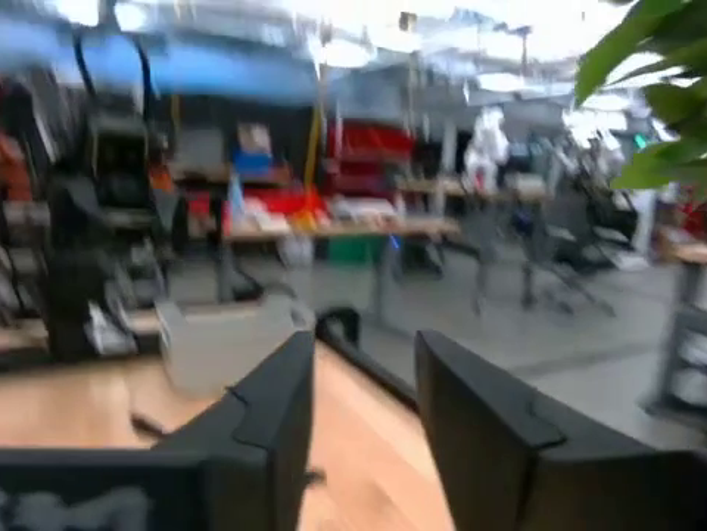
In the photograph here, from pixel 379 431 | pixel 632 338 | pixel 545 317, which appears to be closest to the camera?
pixel 379 431

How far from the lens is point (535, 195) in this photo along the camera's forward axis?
13.081ft

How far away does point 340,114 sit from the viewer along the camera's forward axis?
472.8 cm

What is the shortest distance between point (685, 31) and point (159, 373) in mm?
615

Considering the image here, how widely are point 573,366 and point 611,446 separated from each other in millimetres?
3308

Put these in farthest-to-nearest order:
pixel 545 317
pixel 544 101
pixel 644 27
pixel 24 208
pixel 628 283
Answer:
pixel 628 283
pixel 544 101
pixel 545 317
pixel 24 208
pixel 644 27

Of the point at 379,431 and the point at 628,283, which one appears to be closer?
the point at 379,431

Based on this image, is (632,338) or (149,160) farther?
(632,338)

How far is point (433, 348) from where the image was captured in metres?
0.094

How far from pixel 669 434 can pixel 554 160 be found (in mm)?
3198

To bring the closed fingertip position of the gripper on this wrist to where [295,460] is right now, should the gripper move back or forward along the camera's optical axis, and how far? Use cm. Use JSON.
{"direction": "back", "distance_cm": 3.5}

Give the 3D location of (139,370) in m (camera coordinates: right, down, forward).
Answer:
(-0.288, 0.141, 0.615)

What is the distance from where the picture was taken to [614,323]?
396.3 centimetres

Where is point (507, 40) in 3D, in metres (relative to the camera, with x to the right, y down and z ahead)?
(1.510, -2.223, 4.819)

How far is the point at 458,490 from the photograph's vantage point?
0.081 m

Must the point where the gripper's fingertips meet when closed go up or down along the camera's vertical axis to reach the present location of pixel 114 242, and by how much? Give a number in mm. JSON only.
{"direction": "up", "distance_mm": 39}

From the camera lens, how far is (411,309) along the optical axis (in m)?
3.916

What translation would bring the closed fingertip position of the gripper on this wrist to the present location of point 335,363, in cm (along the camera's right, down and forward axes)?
(-3.1, 12.4, 58.6)

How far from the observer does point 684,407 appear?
8.265ft

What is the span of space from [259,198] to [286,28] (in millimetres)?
2444

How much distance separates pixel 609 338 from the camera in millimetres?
3623

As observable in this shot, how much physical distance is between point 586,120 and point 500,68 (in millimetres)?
1042

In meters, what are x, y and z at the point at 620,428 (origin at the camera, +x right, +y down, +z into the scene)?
(1.256, 0.770, 2.329)

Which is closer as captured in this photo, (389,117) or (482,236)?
(482,236)

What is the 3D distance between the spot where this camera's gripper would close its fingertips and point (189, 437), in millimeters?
56

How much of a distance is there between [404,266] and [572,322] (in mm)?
1624

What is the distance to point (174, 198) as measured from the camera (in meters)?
0.411
